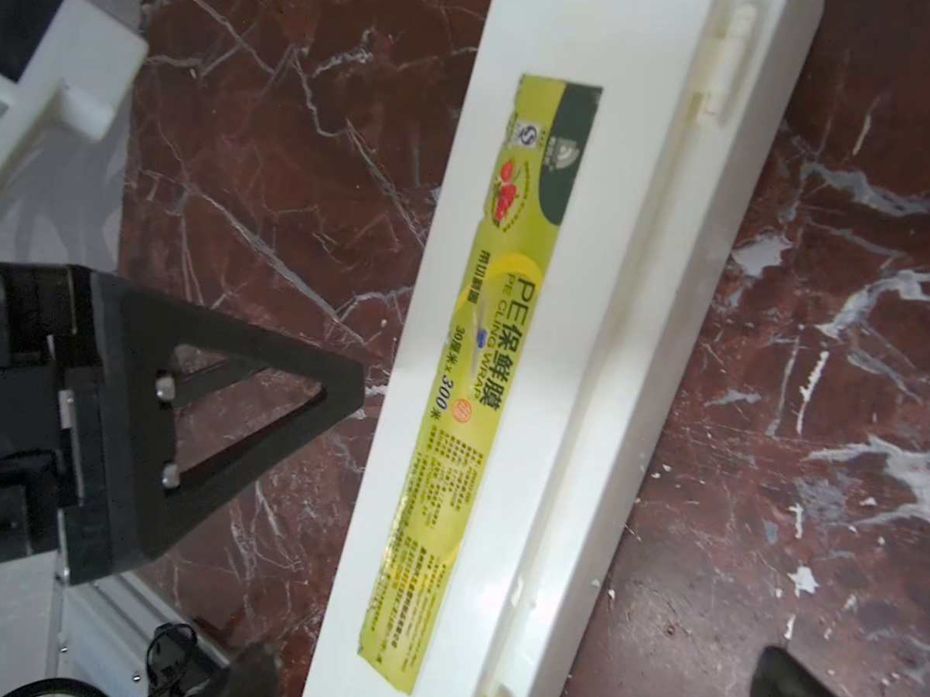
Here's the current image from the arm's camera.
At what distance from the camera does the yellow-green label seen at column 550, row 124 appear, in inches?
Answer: Its depth is about 6.5 in.
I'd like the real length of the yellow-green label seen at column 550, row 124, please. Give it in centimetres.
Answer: 21.0 cm or so.
